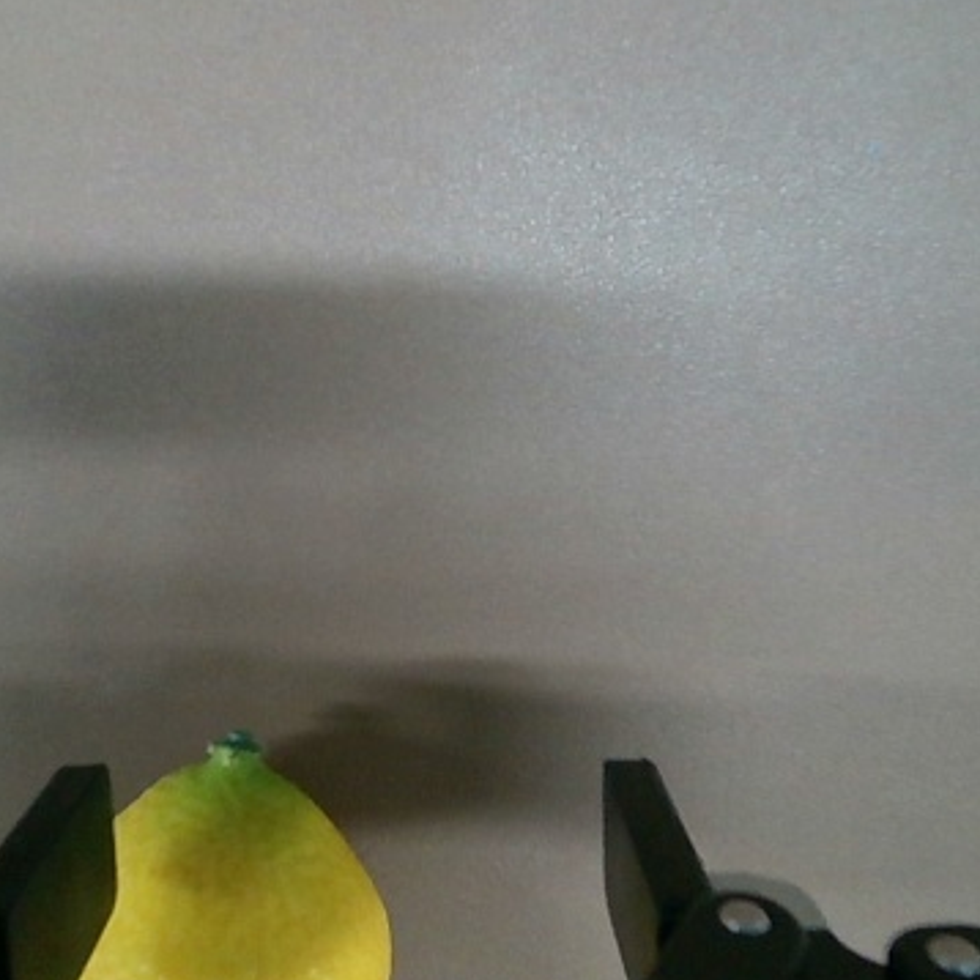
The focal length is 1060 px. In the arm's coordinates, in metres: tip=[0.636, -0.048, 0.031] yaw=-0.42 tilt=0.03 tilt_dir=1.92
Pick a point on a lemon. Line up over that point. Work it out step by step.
Lemon: at (242, 951)
Going straight down, the gripper lands at: (372, 710)
Error right in the picture ≈ -0.016 m
Error up in the picture ≈ -0.016 m
Picture right, in the arm's axes = (cos(yaw), sin(yaw)) = (cos(-0.42), sin(-0.42)) = (0.913, -0.408)
Picture up, in the arm's axes = (-sin(yaw), cos(yaw)) = (0.408, 0.913)
Move = error right × picture right + error up × picture up = -0.016 × (0.913, -0.408) + (-0.016) × (0.408, 0.913) = (-0.021, -0.008) m
New position = tip + move = (0.636, -0.048) + (-0.021, -0.008) = (0.615, -0.056) m
Length of the move = √((-0.021)² + (-0.008)²) = 0.022 m
Lined up to begin with (within 0.02 m)? 0.022 ≥ 0.02, so no
